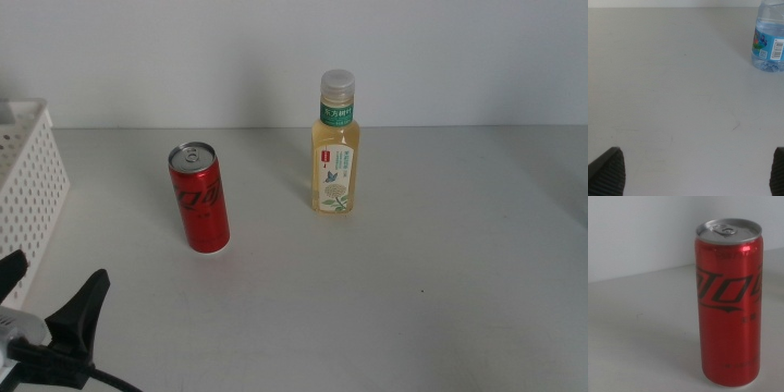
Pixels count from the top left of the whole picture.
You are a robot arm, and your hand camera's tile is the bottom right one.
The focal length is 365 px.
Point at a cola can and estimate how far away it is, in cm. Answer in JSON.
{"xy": [728, 304], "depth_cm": 29.5}
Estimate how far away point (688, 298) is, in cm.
50.4
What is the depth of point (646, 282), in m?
0.558
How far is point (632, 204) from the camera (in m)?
0.538
